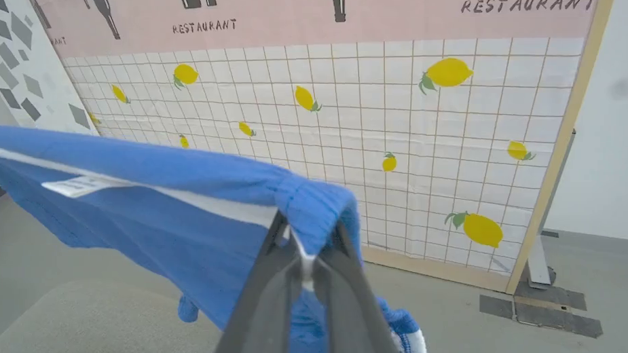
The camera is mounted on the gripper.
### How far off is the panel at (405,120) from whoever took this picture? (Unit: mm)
669 millimeters

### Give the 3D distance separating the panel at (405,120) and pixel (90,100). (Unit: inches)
37.6 inches

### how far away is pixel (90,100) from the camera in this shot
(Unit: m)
1.010 meters

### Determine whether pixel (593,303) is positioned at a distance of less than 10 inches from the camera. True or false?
false

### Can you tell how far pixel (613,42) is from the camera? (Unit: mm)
627 millimeters

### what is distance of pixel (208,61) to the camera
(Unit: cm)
75.9 centimeters

